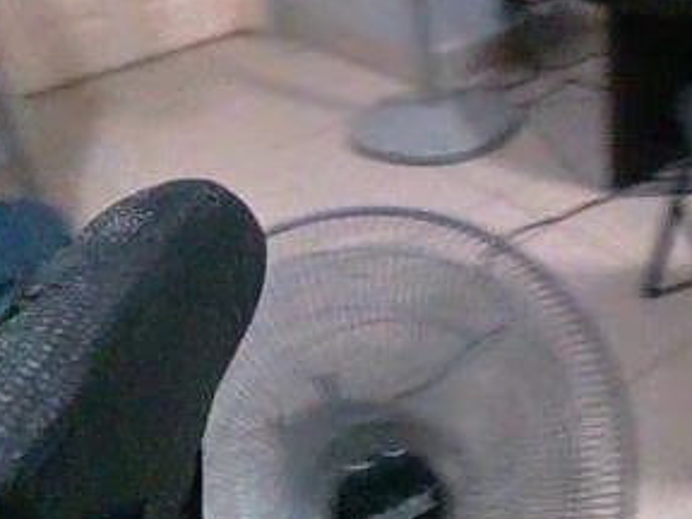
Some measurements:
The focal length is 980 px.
(1) Could you check if the surface at (18, 364) is closer to the camera than 10 cm? Answer yes or no.
Solution: Yes.
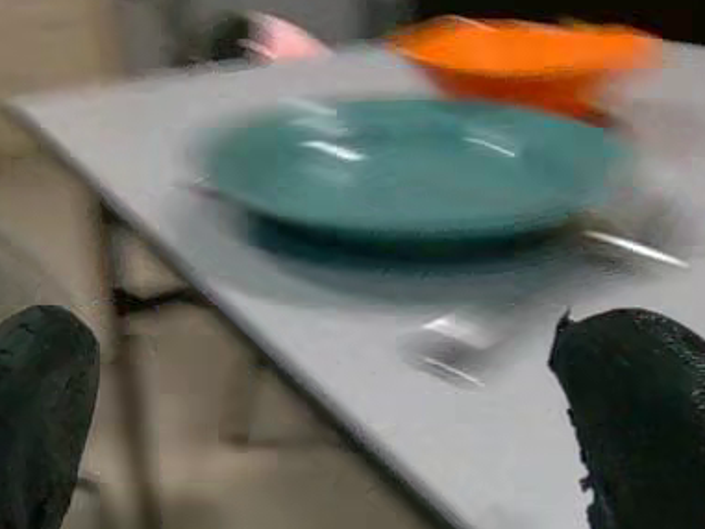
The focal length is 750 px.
(2) Could you check if the surface at (367, 430) is closer to the camera than 40 cm? Answer yes or no.
Solution: Yes.
